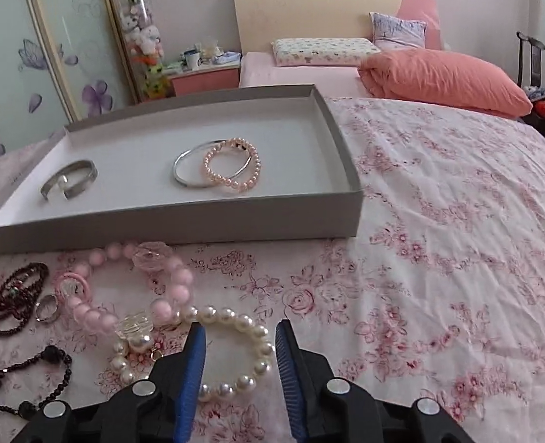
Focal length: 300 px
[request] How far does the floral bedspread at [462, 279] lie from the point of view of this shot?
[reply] Close to 0.152 m.
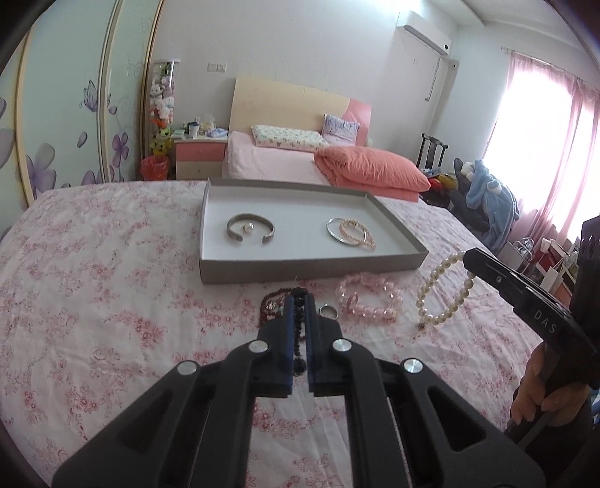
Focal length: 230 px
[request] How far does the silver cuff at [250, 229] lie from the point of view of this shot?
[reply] Close to 0.313 m.
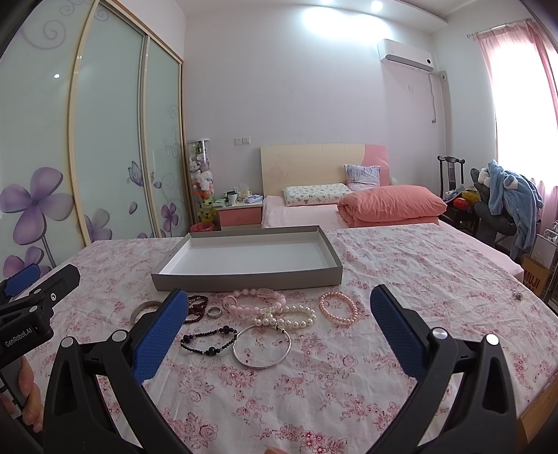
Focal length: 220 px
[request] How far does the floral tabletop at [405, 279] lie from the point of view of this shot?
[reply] Close to 0.326 m.
